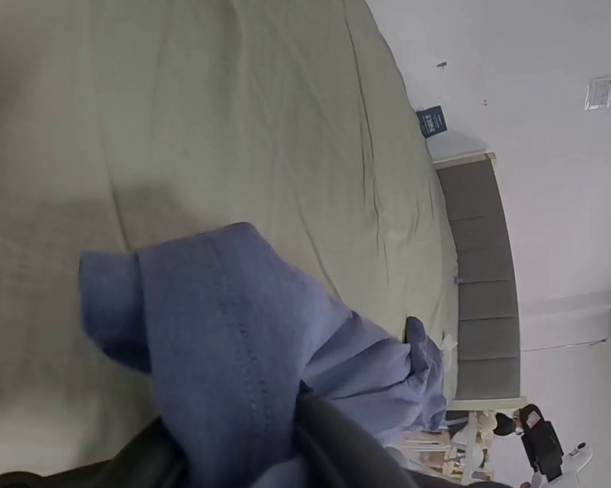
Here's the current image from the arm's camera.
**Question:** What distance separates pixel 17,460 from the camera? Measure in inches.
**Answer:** 2.3 in.

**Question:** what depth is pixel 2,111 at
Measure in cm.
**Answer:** 6.8 cm.

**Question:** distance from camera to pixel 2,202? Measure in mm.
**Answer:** 70 mm.

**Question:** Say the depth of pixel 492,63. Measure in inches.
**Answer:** 41.0 in.

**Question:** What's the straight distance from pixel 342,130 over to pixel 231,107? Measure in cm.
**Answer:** 18.9 cm.

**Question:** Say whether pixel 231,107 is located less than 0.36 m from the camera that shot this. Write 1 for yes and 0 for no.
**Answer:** 1

